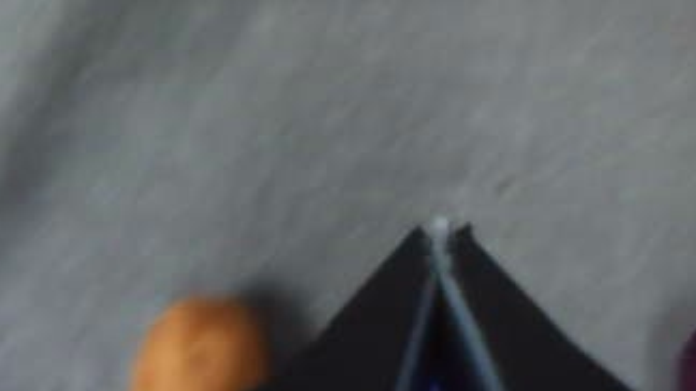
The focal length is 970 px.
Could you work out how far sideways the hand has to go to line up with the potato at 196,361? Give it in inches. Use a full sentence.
To line the gripper up with the potato at 196,361, it needs to move 4.4 inches to the left.
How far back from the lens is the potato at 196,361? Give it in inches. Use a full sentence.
The depth of the potato at 196,361 is 17.1 inches.
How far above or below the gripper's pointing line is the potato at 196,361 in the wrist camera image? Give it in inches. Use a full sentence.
In the end effector frame, the vertical misalignment between the approach axis and the potato at 196,361 is 8.2 inches down.
